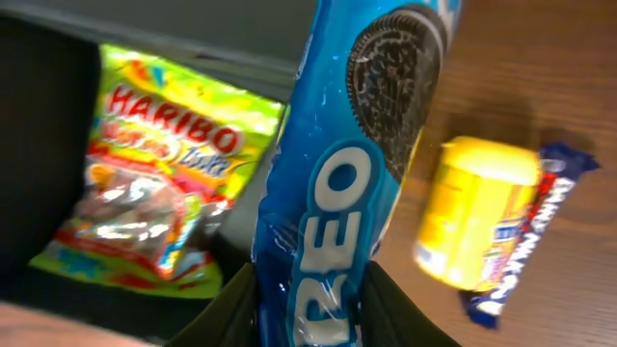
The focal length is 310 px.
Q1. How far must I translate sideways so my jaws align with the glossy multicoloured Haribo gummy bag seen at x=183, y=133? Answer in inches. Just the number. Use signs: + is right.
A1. -4

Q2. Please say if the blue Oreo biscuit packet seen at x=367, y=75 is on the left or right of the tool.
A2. right

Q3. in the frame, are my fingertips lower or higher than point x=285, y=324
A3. higher

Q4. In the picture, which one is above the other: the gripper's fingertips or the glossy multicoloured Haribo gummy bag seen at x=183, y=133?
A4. the glossy multicoloured Haribo gummy bag seen at x=183, y=133

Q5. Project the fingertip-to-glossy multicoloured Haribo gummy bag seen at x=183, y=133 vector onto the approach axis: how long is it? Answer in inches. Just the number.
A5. 6

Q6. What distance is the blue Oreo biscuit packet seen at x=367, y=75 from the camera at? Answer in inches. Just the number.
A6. 3

